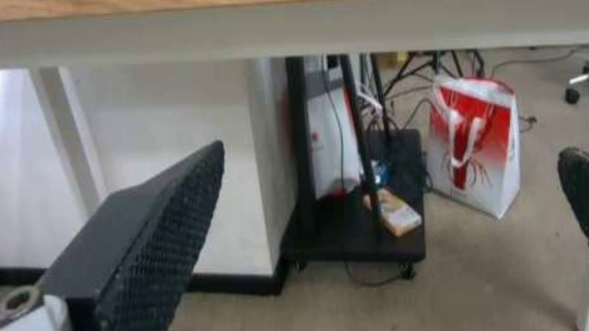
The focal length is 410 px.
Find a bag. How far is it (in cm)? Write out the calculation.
Position in the image: (472, 142)
Endpoints: (428, 144), (518, 150)
Span in the image = sqrt((518 - 428)^2 + (150 - 144)^2) = 90 px
Physical span: about 30.7 cm
Distance from the camera = focal length * physical span / span in the image = 410 * 30.7 / 90 = 139.9 cm
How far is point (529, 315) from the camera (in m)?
1.07
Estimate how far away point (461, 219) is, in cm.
138.5
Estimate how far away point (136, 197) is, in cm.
9.2
